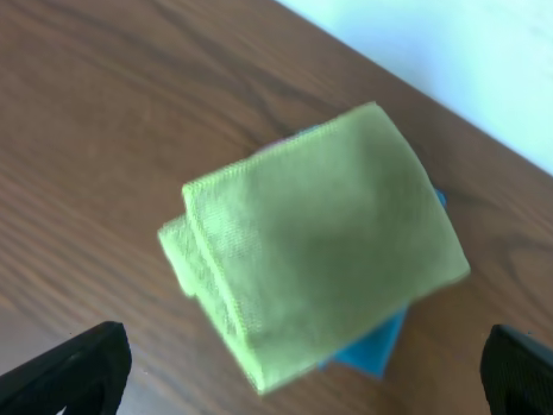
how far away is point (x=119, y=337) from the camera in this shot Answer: roughly 3.7 in
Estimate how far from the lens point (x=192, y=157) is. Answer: roughly 12.9 in
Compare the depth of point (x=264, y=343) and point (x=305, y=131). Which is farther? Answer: point (x=305, y=131)
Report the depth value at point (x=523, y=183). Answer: roughly 14.4 in
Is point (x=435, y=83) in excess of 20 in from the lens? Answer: no
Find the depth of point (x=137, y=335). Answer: roughly 11.3 in
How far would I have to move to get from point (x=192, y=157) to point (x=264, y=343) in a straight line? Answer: roughly 7.1 in
